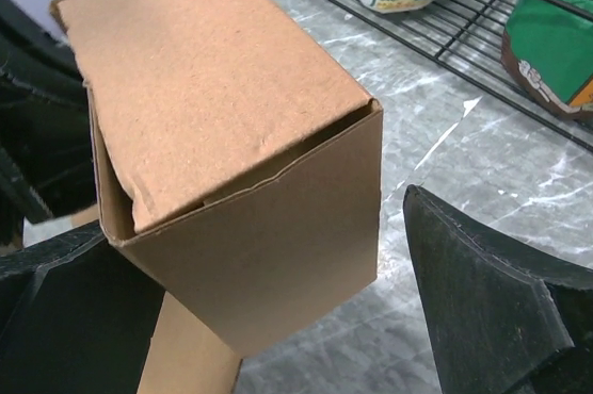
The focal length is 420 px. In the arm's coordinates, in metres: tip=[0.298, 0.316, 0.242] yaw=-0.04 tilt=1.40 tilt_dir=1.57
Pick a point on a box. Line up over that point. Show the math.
Box: pixel (238, 140)
Spot straight below the gripper: (291, 195)
Error right in the image ≈ 0.003 m
Error up in the image ≈ -0.010 m (as if seen from straight overhead; perspective puts the point's pixel above the landing spot)
Image right, in the arm's axes = (cos(yaw), sin(yaw)) = (cos(-0.04), sin(-0.04)) = (0.999, -0.040)
Image up, in the arm's axes = (-sin(yaw), cos(yaw)) = (0.040, 0.999)
Move = error right × image right + error up × image up = 0.003 × (0.999, -0.040) + (-0.010) × (0.040, 0.999) = (0.003, -0.010) m
Goal = tip + move = (0.298, 0.316) + (0.003, -0.010) = (0.301, 0.306) m
Length of the move = √(0.003² + (-0.010)²) = 0.010 m
Lined up to begin with (within 0.02 m)? 0.010 < 0.02, so yes
